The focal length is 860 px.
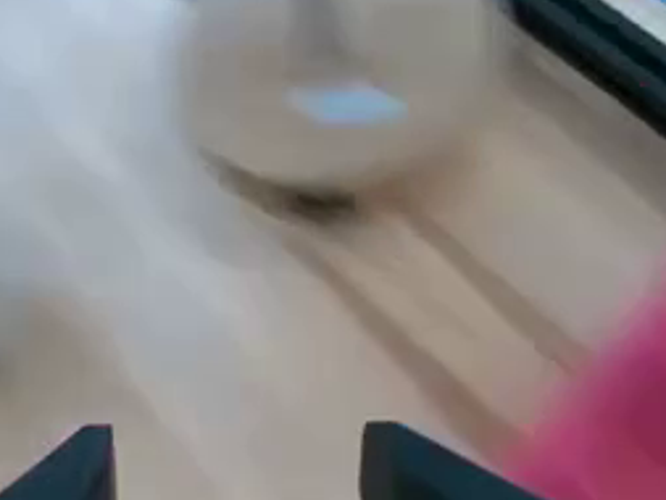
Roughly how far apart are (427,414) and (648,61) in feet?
0.544

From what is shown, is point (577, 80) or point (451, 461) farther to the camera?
point (577, 80)

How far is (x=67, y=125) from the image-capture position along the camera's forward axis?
42.3 centimetres

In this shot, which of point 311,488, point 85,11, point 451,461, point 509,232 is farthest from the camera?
point 85,11

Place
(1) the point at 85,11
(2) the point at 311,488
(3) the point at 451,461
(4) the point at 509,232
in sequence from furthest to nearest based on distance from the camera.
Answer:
(1) the point at 85,11 > (4) the point at 509,232 > (2) the point at 311,488 > (3) the point at 451,461

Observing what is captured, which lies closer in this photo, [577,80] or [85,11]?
[577,80]

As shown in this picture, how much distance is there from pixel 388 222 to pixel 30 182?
0.180m

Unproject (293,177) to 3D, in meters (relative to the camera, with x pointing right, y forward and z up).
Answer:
(-0.017, 0.354, 0.029)

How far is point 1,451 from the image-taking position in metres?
0.364

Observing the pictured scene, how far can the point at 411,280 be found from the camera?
36.5 centimetres

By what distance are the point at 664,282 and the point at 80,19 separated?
30.8 centimetres

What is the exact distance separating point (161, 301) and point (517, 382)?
0.504ft

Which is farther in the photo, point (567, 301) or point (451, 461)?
point (567, 301)

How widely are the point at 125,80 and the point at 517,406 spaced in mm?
244

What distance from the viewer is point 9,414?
1.214ft

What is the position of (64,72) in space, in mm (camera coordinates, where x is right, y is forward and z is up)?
(-141, 436, 94)

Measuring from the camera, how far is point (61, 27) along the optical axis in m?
0.447

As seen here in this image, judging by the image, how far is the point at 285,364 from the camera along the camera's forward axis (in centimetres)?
36.0

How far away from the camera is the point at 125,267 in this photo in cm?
38.9

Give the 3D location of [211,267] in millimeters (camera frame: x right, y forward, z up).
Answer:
(-55, 381, -8)

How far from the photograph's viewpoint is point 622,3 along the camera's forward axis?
381 mm

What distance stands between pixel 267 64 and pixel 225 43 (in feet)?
0.079

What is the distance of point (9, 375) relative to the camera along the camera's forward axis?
1.237 feet
